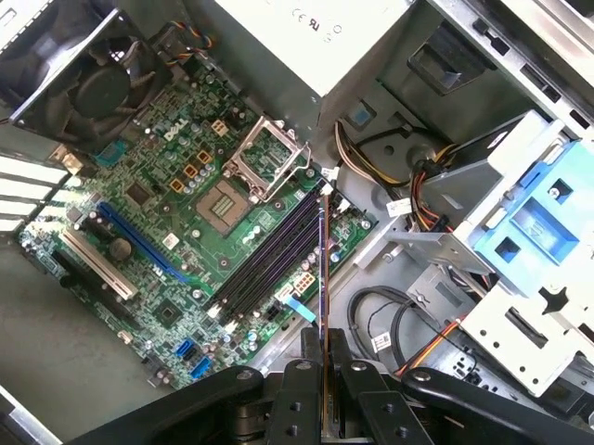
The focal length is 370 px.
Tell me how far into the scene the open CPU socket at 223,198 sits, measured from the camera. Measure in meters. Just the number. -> 0.346
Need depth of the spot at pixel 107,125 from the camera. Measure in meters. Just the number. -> 0.280
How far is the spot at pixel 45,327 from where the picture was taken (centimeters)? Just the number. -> 29.0
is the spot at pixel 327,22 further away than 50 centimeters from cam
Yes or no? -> No
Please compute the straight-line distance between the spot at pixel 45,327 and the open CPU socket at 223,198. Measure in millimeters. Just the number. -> 178
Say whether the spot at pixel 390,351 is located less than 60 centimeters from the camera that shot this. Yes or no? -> Yes
